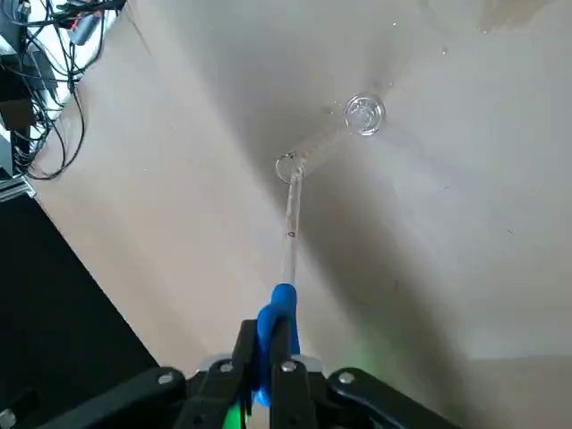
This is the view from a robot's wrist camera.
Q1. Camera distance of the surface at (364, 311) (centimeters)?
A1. Around 67.3 centimeters.

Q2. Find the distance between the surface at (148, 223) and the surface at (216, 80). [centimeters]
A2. Around 45.9 centimeters, point to point.

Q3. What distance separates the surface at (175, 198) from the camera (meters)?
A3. Somewhere near 0.802 meters.

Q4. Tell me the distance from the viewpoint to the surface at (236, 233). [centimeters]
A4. Depth: 75.4 centimeters.

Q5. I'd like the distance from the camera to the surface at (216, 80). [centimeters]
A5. Depth: 60.5 centimeters.

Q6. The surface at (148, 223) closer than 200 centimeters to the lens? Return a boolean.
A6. true

